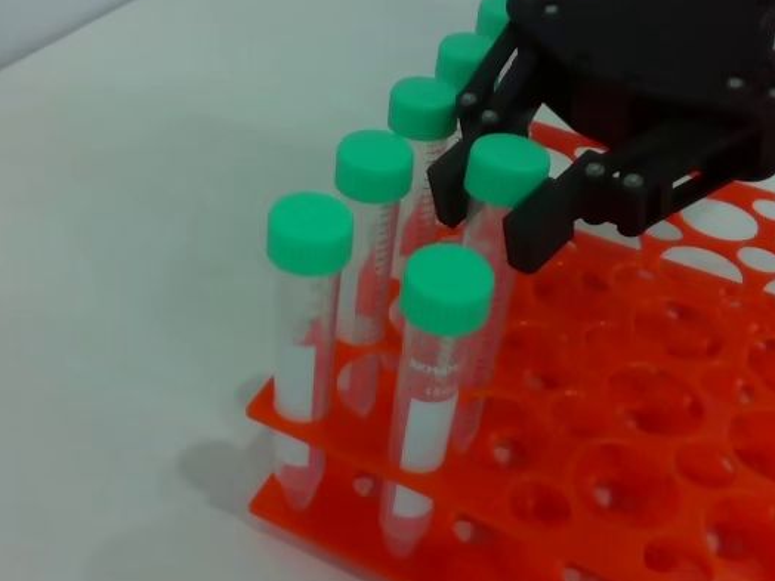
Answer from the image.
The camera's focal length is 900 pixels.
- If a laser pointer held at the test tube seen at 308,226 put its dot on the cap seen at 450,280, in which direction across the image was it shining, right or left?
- right
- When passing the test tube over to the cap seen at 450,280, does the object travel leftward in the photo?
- no
